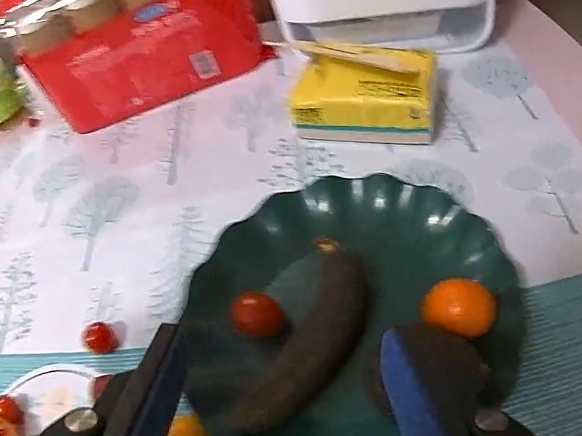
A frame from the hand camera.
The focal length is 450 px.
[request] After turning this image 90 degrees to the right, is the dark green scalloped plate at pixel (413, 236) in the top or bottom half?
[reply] bottom
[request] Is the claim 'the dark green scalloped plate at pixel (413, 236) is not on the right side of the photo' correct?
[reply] no
